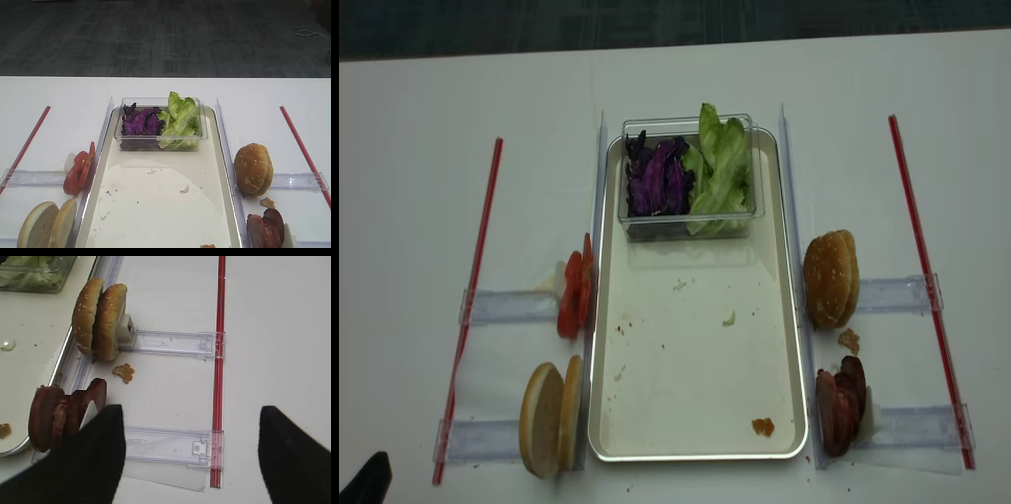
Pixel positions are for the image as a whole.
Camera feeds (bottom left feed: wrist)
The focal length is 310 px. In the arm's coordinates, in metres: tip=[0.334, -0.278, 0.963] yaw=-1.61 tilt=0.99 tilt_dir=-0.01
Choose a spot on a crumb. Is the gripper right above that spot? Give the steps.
Crumb: pixel (123, 372)
Going straight down, the gripper lands at: (196, 503)
Offset right in the image ≈ -0.075 m
Offset up in the image ≈ 0.120 m
Image right, in the arm's axes = (cos(yaw), sin(yaw)) = (cos(-1.61), sin(-1.61)) = (-0.039, -0.999)
Image up, in the arm's axes = (-sin(yaw), cos(yaw)) = (0.999, -0.039)
Move = offset right × image right + offset up × image up = -0.075 × (-0.039, -0.999) + 0.120 × (0.999, -0.039) = (0.123, 0.070) m
Target = tip + move = (0.334, -0.278) + (0.123, 0.070) = (0.457, -0.208) m
Length of the move = √(0.123² + 0.070²) = 0.142 m
Lined up (within 0.02 m)? 0.142 ≥ 0.02, so no
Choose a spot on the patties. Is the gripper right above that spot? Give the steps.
Patties: pixel (56, 413)
Going straight down, the gripper lands at: (196, 503)
Offset right in the image ≈ -0.108 m
Offset up in the image ≈ 0.054 m
Image right, in the arm's axes = (cos(yaw), sin(yaw)) = (cos(-1.61), sin(-1.61)) = (-0.039, -0.999)
Image up, in the arm's axes = (-sin(yaw), cos(yaw)) = (0.999, -0.039)
Move = offset right × image right + offset up × image up = -0.108 × (-0.039, -0.999) + 0.054 × (0.999, -0.039) = (0.058, 0.106) m
Target = tip + move = (0.334, -0.278) + (0.058, 0.106) = (0.392, -0.172) m
Length of the move = √(0.058² + 0.106²) = 0.121 m
Lined up (within 0.02 m)? 0.121 ≥ 0.02, so no
